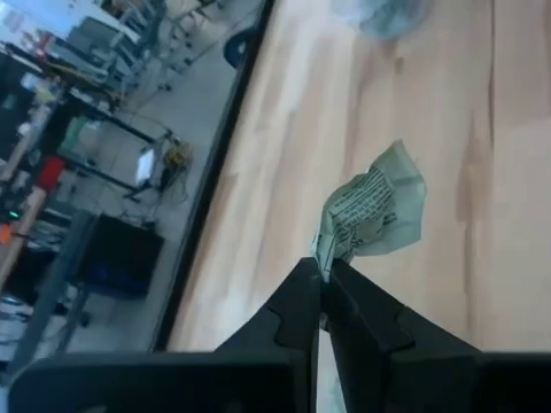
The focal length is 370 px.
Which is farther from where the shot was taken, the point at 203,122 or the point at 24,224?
the point at 203,122

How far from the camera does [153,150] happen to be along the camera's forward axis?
127.48 inches

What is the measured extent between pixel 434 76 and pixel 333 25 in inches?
7.91

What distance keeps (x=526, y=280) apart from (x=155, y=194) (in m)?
3.090

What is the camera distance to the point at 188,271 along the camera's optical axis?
471mm

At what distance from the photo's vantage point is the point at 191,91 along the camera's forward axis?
356.0cm

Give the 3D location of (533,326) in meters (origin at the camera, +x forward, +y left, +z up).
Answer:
(0.181, -0.130, -0.061)

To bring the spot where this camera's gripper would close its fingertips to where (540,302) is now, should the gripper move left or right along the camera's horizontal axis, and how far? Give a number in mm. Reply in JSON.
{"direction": "right", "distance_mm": 121}

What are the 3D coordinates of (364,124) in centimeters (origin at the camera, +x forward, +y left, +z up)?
(34.1, -8.2, 7.6)

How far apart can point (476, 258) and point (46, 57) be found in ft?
14.011

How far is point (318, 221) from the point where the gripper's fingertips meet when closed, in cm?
22.7

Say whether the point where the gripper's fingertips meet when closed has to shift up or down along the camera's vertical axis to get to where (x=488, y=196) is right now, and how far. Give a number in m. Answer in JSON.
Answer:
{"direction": "up", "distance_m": 0.026}

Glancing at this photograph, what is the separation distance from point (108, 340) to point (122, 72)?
106.18 inches

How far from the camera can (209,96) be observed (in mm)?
3171

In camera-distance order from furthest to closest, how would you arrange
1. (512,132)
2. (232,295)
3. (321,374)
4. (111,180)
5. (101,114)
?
(101,114) → (111,180) → (232,295) → (321,374) → (512,132)

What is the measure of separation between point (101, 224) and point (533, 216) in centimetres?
250.5

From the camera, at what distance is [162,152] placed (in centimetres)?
312.1

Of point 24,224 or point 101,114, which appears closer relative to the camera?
point 24,224

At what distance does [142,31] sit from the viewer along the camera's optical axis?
12.867 ft

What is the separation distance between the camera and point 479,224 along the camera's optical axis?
0.223m

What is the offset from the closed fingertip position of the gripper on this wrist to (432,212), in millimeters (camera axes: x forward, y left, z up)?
(142, -93, 16)

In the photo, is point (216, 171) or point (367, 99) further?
point (216, 171)

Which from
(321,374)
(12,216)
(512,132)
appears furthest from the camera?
(12,216)

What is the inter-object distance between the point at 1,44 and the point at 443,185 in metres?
4.255

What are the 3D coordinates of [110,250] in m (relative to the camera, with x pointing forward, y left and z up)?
(2.367, 1.035, -0.278)

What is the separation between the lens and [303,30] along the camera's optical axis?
0.510m

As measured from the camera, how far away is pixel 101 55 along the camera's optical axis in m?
3.844
